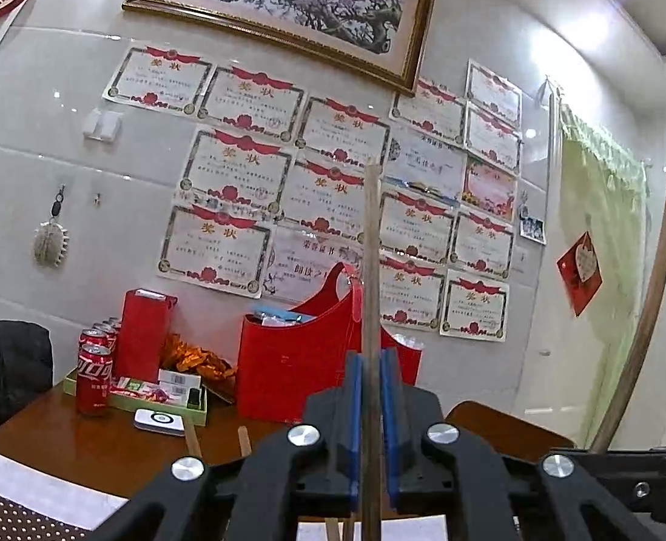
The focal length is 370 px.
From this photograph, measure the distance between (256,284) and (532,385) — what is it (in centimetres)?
118.9

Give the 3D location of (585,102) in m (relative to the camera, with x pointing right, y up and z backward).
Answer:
(1.270, 0.869, -1.440)

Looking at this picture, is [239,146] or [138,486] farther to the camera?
[239,146]

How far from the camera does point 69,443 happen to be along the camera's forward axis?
0.39m

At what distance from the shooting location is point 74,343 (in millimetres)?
793

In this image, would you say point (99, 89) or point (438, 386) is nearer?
point (99, 89)

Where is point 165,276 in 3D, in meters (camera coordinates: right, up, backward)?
(-0.422, -0.015, -0.875)

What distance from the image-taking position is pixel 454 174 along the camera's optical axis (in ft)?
3.74

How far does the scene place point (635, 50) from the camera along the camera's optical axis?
1.22 meters

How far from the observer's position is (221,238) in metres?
0.92

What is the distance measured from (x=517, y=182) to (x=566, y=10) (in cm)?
105.1

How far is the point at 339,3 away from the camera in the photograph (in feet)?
3.31

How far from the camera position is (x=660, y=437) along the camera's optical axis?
4.079 feet

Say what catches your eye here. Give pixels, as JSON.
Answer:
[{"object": "chopstick", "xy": [372, 286]}]

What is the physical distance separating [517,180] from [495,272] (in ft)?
1.22

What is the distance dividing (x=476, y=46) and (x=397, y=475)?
1.56 m

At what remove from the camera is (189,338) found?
888 mm
